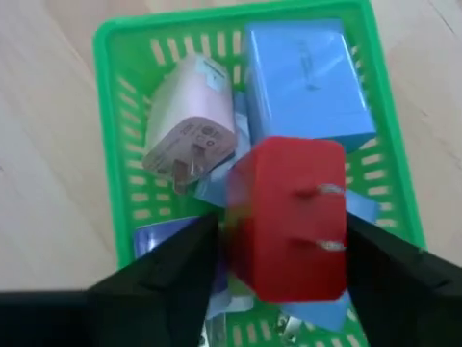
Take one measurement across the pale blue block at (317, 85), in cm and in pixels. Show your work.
True size ≈ 4.6 cm
Edge pixels: (247, 89), (359, 84)
Size in the image = sqrt((359 - 247)^2 + (89 - 84)^2) = 112 px
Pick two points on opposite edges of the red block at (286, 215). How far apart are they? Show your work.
True size ≈ 4.3 cm
Edge pixels: (286, 138), (286, 301)
Size in the image = 301 - 138 = 163 px
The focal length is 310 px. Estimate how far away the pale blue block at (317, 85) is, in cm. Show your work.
Depth = focal length * true size / size in the image = 310 * 4.6 / 112 = 12.7 cm
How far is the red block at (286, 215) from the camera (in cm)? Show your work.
Depth = focal length * true size / size in the image = 310 * 4.3 / 163 = 8.2 cm
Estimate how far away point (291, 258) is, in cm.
8.3
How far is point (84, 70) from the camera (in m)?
0.18
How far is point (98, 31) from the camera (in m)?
0.12
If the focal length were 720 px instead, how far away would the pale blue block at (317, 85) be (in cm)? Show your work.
Depth = focal length * true size / size in the image = 720 * 4.6 / 112 = 29.6 cm
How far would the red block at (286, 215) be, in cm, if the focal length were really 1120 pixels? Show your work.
Depth = focal length * true size / size in the image = 1120 * 4.3 / 163 = 29.5 cm
